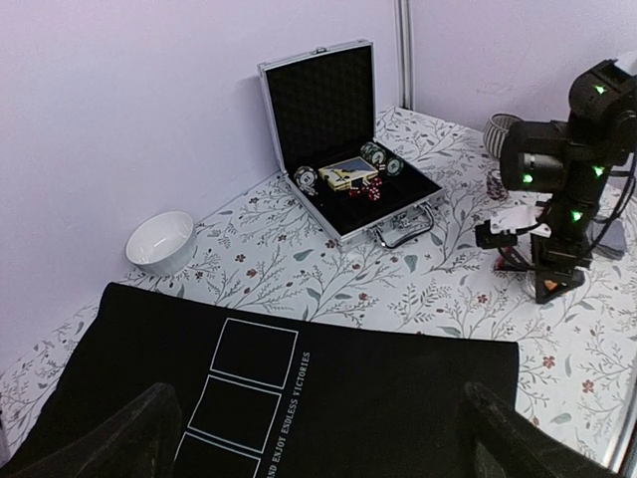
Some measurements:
How do pixel 478,134 and pixel 128,444 compare, which is closer to the camera?
pixel 128,444
How do pixel 574,248 and pixel 275,104 compare, which is closer to the camera?
pixel 574,248
How do pixel 558,360 and pixel 335,258 compare, which is closer to the camera?
pixel 558,360
I'd like the distance from the camera to pixel 115,361.
39.3 centimetres
